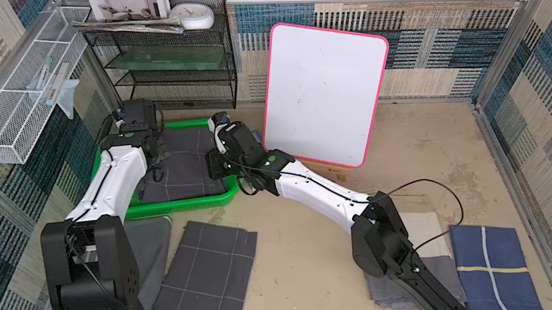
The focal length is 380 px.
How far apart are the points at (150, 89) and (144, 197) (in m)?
0.45
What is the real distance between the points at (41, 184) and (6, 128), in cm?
20.6
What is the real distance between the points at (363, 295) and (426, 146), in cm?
49.4
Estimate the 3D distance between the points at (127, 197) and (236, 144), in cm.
24.1
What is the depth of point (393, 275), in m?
0.64
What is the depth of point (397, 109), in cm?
121.6
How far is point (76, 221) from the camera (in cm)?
48.8
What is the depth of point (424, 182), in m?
0.64
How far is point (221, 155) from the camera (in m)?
0.86
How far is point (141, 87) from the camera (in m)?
1.21
